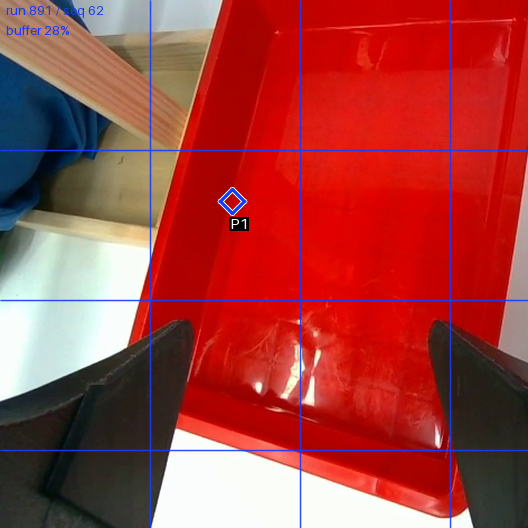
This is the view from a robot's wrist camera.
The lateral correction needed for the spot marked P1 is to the left.
